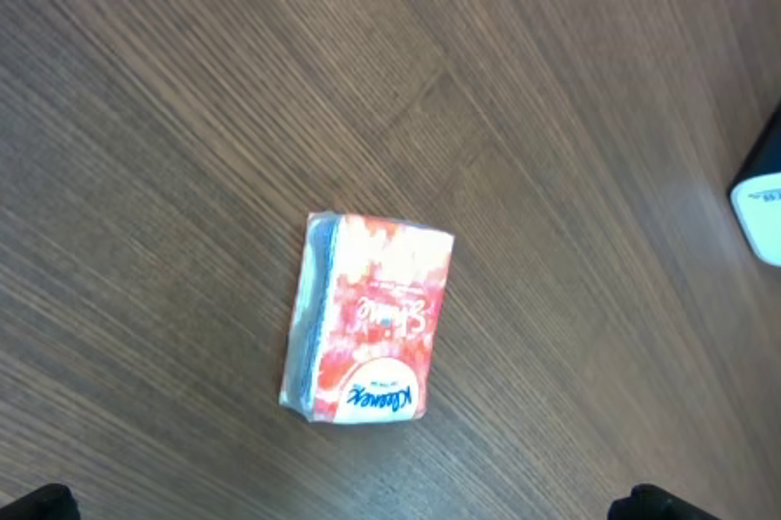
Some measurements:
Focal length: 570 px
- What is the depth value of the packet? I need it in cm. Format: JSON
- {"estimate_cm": 19.9}
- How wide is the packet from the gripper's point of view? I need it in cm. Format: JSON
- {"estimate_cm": 5.4}
